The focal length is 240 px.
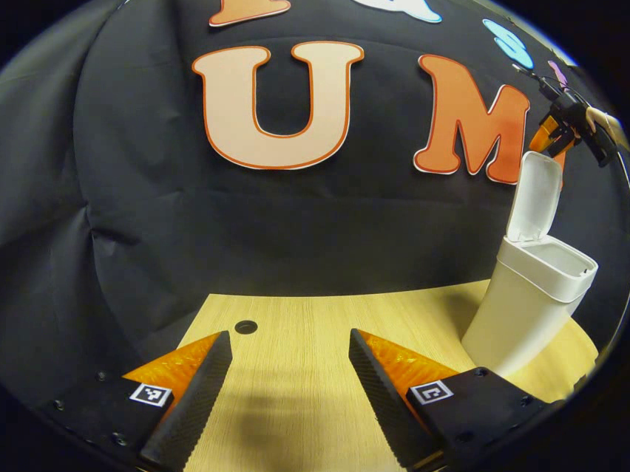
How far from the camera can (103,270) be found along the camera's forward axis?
14.53 inches

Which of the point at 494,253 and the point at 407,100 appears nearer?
the point at 407,100

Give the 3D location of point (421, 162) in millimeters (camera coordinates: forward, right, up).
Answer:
(412, 213, 162)

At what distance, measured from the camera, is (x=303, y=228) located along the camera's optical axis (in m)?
0.469

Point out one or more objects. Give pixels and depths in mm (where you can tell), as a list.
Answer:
- wooden table [297, 332]: 490 mm
- white desktop bin [526, 309]

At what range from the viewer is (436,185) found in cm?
44.1

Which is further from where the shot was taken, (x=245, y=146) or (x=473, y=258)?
(x=473, y=258)

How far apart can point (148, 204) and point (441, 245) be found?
66.9 centimetres

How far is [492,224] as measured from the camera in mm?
488

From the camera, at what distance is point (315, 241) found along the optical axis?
0.486 metres

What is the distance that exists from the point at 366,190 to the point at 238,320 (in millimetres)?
431

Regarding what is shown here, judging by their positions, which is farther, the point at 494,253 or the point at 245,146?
the point at 494,253

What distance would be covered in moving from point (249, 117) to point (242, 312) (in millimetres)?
488

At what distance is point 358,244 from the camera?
497 millimetres

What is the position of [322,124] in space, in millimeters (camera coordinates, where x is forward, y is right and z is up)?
(371, 18, 220)

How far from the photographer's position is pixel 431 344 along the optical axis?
1.474 feet

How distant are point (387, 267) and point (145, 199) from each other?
560 mm

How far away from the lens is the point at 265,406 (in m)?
0.296
